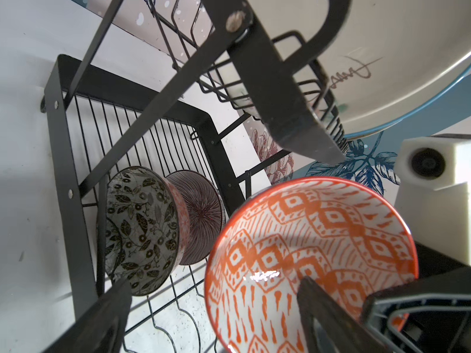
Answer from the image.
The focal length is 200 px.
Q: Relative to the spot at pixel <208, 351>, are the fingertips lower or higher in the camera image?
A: higher
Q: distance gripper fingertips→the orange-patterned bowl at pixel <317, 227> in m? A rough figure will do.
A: 0.09 metres
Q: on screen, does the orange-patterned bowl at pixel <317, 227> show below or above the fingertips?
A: above
